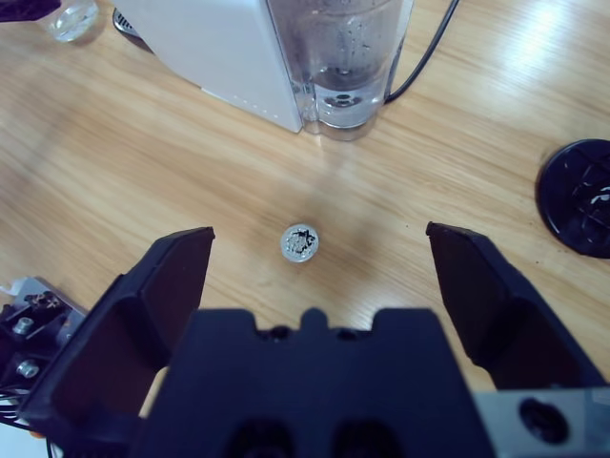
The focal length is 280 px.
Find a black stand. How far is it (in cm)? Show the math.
Location: (578, 197)
Edge pixels: (572, 143), (572, 249)
Apparent size = 249 − 143 = 106 px
Actual size ≈ 9.7 cm
Depth = focal length × actual size ÷ apparent size = 280 × 9.7 ÷ 106 = 25.6 cm
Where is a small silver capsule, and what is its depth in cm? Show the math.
Location: (298, 243)
Edge pixels: (299, 223), (299, 262)
Apparent size = 262 − 223 = 39 px
Actual size ≈ 3.5 cm
Depth = focal length × actual size ÷ apparent size = 280 × 3.5 ÷ 39 = 25.1 cm
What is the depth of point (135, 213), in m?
0.30
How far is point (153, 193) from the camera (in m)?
0.30
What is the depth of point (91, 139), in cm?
32.1
